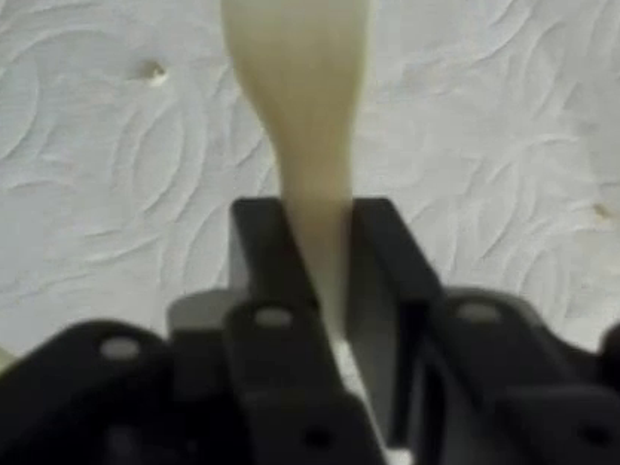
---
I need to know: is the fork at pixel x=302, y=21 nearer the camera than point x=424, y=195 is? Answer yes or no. yes
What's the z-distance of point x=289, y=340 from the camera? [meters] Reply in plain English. I'd say 0.127 meters.
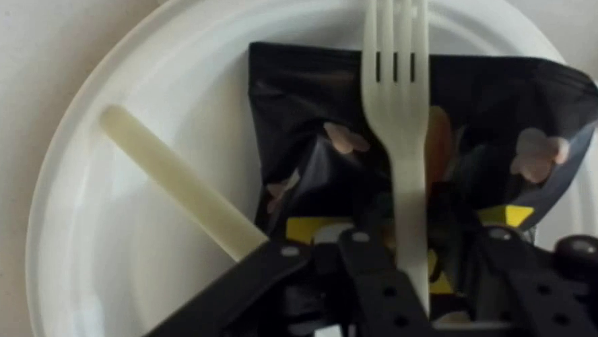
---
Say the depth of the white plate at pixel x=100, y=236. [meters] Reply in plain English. I'd estimate 0.173 meters.
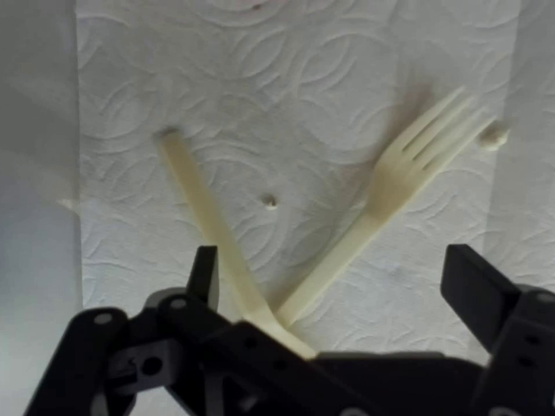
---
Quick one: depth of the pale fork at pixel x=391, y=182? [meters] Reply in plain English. Maybe 0.189 meters.
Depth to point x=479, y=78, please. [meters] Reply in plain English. Estimated at 0.187 meters.
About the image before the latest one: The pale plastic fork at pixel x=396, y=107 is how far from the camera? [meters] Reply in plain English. Close to 0.155 meters.
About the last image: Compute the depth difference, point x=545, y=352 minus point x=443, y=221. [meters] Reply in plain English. Close to -0.105 meters.
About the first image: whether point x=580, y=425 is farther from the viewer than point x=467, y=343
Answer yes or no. no
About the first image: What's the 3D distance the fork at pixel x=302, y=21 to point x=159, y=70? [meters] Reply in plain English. Roughly 0.082 meters in a straight line.
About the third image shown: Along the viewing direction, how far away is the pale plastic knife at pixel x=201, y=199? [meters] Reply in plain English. It's 0.183 meters away.
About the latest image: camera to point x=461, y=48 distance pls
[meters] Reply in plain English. Depth: 0.183 meters.
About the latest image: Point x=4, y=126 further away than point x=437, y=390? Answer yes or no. yes
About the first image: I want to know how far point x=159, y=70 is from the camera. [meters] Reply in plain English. 0.247 meters.
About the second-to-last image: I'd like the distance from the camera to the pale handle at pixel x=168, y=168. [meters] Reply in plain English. It's 0.150 meters away.
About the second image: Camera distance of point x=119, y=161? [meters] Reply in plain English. 0.170 meters.
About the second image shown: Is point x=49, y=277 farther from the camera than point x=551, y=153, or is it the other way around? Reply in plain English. Point x=49, y=277, it's more distant.
